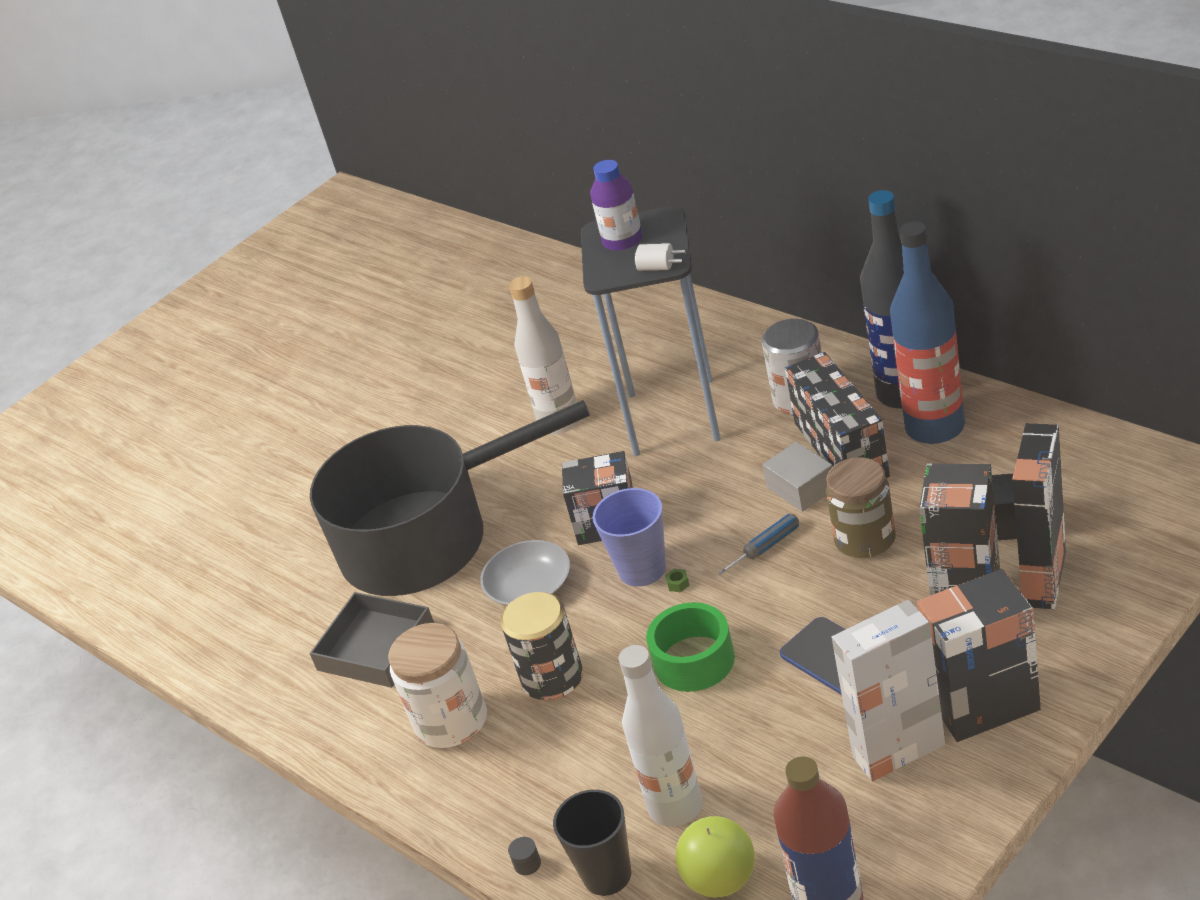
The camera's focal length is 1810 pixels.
Query: What distance separates the tray near (x=366, y=637) from the cup near (x=591, y=828), in metres?
Result: 0.48 meters
Query: Which of the cup near (x=591, y=828) and pixel (x=374, y=578) is the camera farther from?
Result: pixel (x=374, y=578)
Query: Would you say the pot near (x=401, y=491) lies more than 1 meter from where the camera is? (Y/N)
Result: Y
